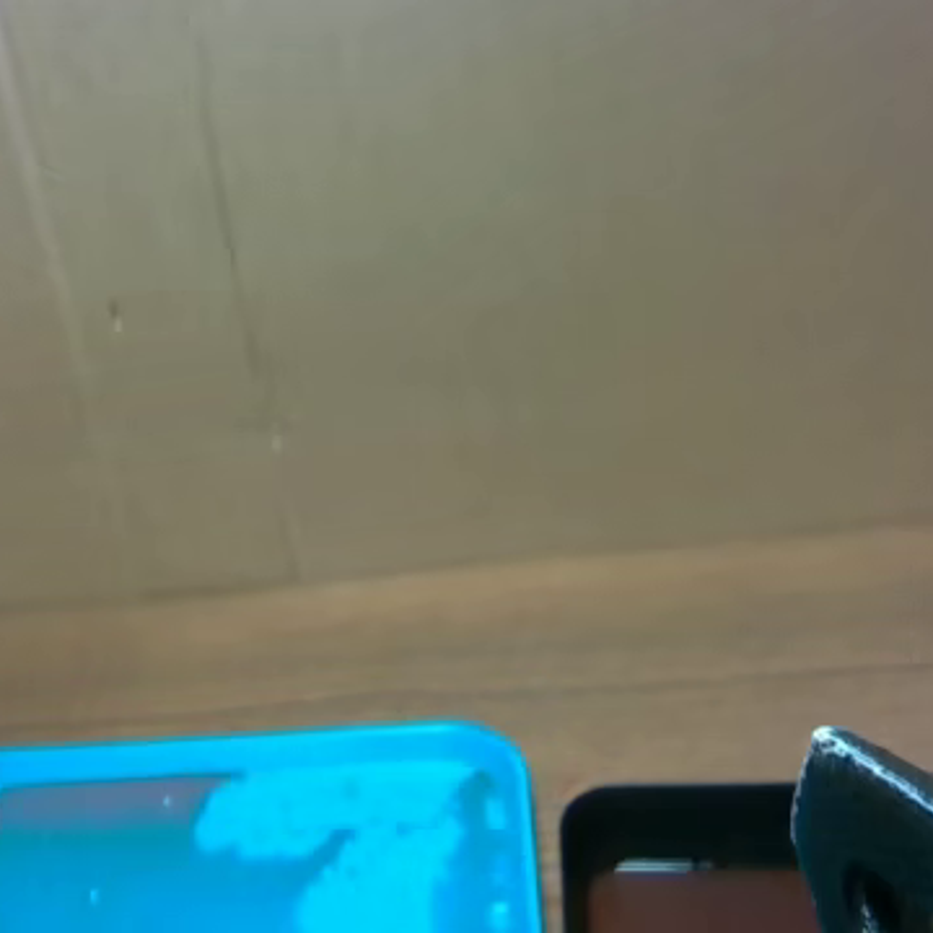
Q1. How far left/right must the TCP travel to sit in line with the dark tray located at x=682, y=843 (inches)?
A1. right by 5.0

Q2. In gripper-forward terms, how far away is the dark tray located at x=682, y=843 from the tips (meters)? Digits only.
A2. 0.194

